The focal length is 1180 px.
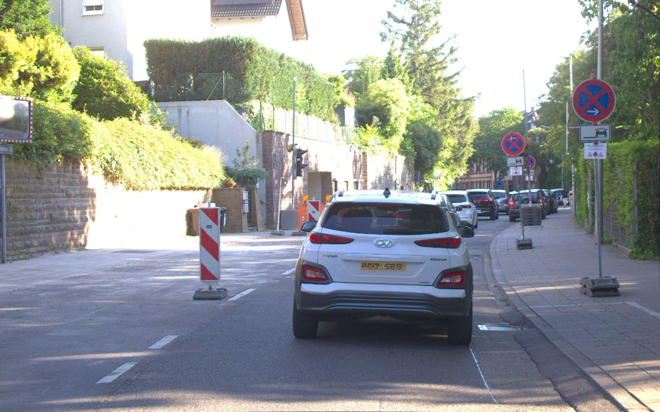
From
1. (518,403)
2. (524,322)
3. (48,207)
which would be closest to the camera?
(518,403)

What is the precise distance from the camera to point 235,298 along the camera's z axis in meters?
16.5

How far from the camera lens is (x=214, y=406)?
830 cm

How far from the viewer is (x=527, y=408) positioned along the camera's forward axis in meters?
8.74

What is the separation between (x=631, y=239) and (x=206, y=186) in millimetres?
16087

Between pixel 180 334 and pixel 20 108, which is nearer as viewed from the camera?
pixel 180 334

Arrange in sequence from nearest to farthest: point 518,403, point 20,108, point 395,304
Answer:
point 518,403, point 395,304, point 20,108

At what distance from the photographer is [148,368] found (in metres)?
10.0

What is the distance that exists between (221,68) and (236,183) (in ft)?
23.5

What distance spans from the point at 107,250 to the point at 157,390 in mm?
19961

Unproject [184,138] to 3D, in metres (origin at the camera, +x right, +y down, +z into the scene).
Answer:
(-4.78, -2.09, 39.39)

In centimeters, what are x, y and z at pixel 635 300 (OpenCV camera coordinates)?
(404, 129, 1547)

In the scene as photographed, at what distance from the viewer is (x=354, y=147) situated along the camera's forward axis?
59359 millimetres

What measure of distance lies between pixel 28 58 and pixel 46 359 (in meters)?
26.1

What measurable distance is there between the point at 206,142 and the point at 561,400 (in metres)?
36.7

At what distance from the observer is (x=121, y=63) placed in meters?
45.7

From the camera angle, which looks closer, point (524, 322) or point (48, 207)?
point (524, 322)

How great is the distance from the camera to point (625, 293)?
15731 millimetres

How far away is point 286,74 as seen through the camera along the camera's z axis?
167 ft

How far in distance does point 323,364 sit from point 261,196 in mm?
33460

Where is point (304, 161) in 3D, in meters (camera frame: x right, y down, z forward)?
(-0.95, -1.61, 47.26)

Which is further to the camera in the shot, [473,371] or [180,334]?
[180,334]

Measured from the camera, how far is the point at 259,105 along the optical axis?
47445 mm
